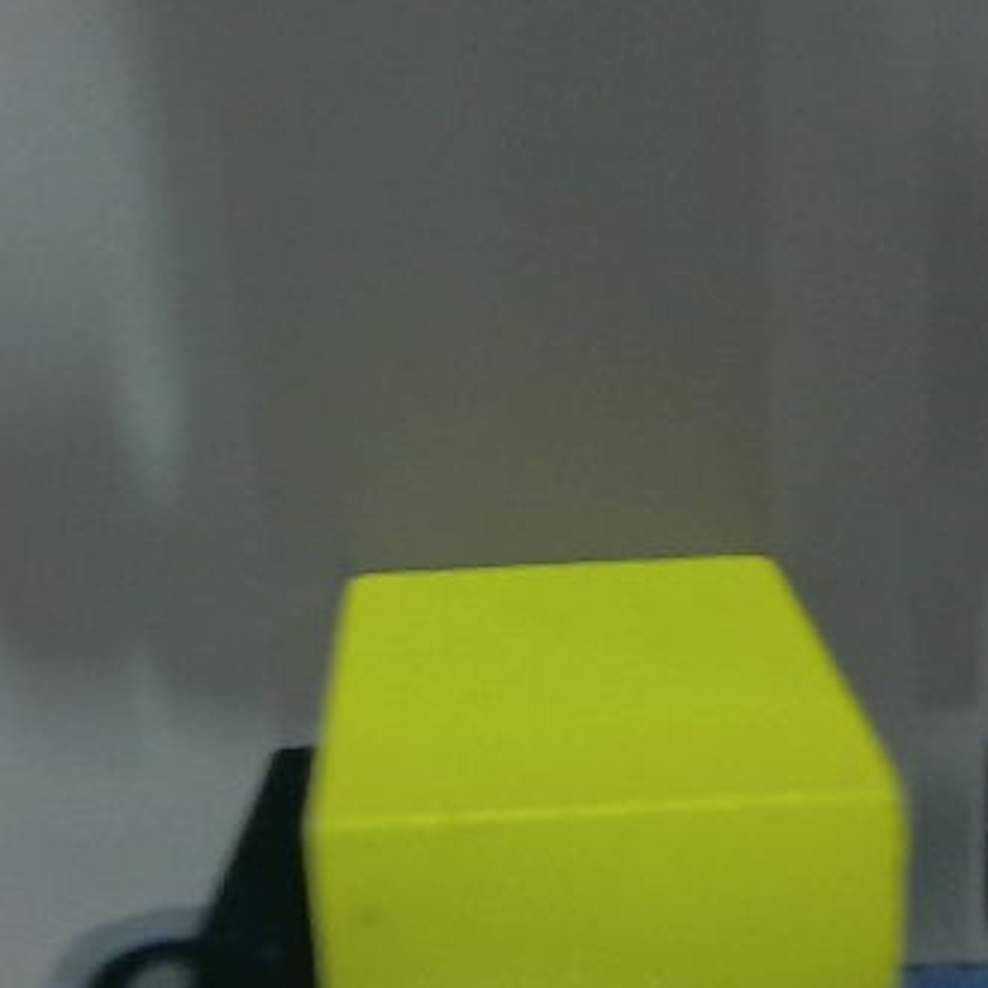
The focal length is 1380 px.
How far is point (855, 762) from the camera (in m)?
0.12
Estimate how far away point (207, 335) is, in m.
0.15
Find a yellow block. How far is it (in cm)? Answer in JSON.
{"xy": [604, 777], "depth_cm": 11.6}
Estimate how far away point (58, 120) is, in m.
0.15
